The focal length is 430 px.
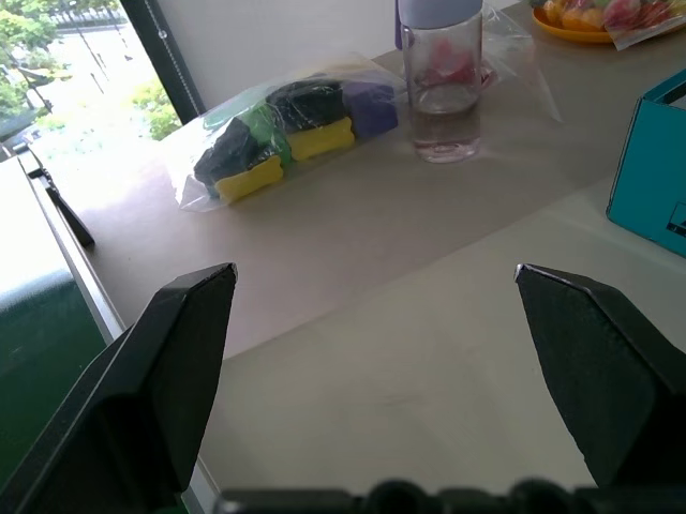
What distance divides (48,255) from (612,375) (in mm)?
276

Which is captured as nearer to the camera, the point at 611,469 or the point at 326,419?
the point at 611,469

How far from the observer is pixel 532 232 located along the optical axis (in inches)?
10.77

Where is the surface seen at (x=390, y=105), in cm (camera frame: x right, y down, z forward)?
(4.4, -14.0, 38.1)

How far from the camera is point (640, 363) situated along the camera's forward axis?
6.3cm

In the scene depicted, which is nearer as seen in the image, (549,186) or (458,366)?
(458,366)

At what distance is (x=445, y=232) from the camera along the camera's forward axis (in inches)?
11.50

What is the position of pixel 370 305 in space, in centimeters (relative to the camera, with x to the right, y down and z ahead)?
(1.7, 2.9, 25.9)

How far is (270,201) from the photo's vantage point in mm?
367

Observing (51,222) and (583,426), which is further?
(51,222)

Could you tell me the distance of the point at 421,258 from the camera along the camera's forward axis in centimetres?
27.8

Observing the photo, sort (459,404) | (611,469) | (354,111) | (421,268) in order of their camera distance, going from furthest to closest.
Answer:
(354,111)
(421,268)
(459,404)
(611,469)

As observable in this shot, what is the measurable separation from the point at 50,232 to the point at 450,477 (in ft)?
0.87

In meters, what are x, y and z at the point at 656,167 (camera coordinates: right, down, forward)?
(0.177, -0.052, 0.232)

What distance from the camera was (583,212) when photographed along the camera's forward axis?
27.7cm

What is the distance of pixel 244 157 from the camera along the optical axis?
35.2 centimetres

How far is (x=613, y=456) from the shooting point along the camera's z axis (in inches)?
2.72

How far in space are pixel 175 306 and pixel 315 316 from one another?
0.19 metres

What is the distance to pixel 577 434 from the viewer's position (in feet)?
0.26

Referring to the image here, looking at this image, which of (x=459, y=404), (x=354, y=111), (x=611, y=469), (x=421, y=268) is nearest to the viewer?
(x=611, y=469)

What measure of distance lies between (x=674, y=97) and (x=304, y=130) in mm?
259

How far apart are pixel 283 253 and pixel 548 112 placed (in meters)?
0.27

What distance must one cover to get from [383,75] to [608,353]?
354mm
